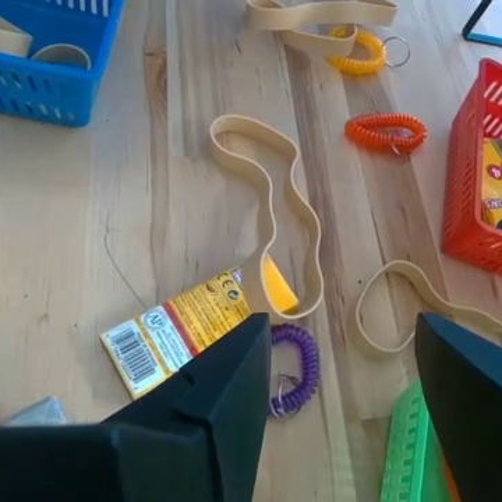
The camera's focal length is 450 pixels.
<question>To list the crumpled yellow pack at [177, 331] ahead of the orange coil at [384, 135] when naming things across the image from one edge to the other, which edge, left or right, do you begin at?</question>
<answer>left</answer>
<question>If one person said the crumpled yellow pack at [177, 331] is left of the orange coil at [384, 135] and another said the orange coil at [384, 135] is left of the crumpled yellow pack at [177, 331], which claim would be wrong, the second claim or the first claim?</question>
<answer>the second claim</answer>
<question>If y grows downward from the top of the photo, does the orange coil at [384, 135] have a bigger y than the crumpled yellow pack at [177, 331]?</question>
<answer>no</answer>
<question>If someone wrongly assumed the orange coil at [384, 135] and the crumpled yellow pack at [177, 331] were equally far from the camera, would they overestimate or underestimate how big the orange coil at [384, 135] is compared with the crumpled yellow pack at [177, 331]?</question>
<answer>underestimate</answer>
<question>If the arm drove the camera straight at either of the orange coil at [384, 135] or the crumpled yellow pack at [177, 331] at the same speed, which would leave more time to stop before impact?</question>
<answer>the orange coil</answer>
